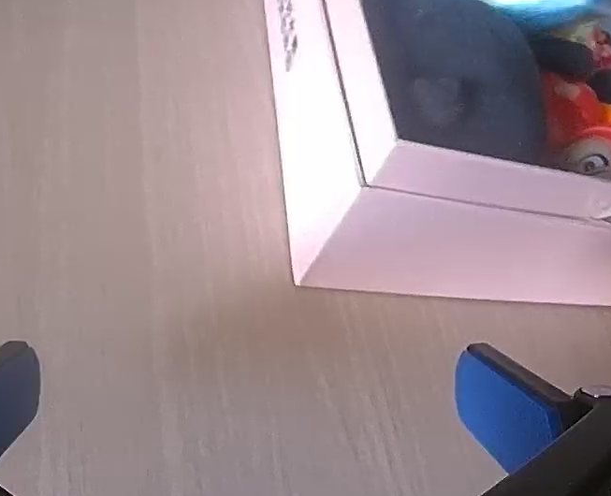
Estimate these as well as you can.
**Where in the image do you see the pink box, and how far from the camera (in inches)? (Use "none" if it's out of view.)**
(317, 86), 8.8 inches

